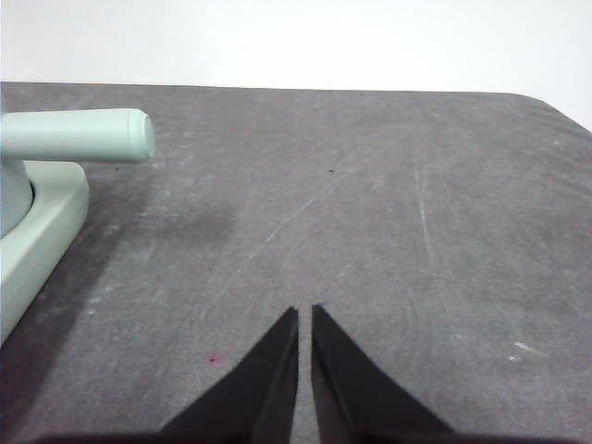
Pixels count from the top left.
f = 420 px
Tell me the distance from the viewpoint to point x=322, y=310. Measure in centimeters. Approx. 11.9 centimetres.
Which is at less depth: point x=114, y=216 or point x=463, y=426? Point x=463, y=426.
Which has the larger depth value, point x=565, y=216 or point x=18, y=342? Point x=565, y=216.
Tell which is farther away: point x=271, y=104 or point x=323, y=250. Point x=271, y=104.
